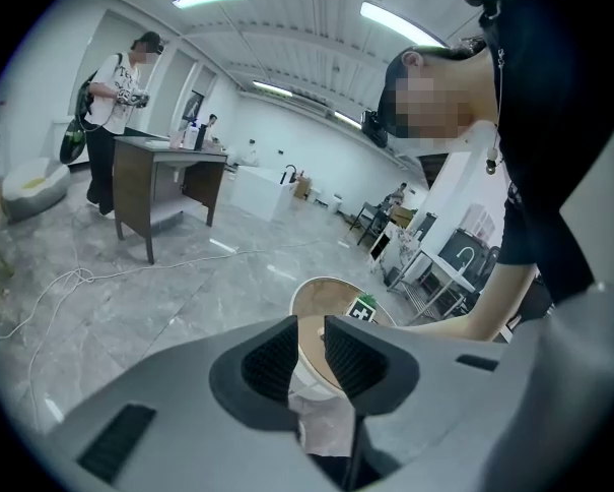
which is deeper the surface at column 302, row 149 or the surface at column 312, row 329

The surface at column 302, row 149

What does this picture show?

It is a wide fisheye view past a gripper into a bright white room with a grey tiled floor, where people stand or work among desks, sinks and tubs, and one person in dark clothes leans in close on the right.

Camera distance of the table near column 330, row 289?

Around 0.85 m

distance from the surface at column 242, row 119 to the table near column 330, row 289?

Around 5.80 m

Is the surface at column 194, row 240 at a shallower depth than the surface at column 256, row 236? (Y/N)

Y

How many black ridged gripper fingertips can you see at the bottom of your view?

Two.

